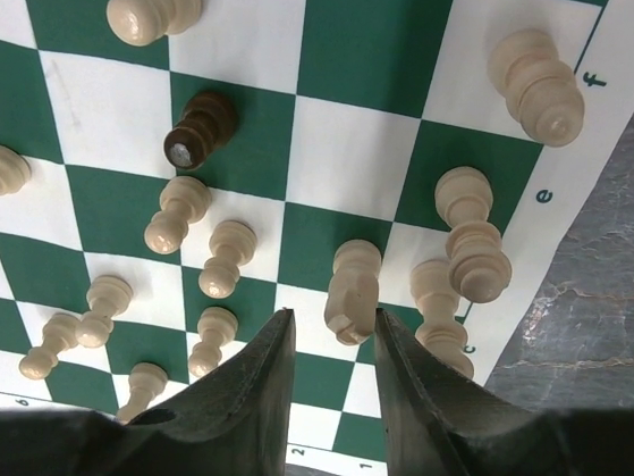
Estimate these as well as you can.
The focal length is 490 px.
**Should a centred tool travel towards or away from the left side of the frame to grab the pale pawn @ (x=0, y=172)?**
towards

**Suppose the planner mirrors the frame horizontally. Which side, left or right, holds the pale pawn @ (x=0, y=172)?**
right

**If the dark pawn @ (x=203, y=131) were pushed sideways toward the image's middle, would it go left or right?**
right

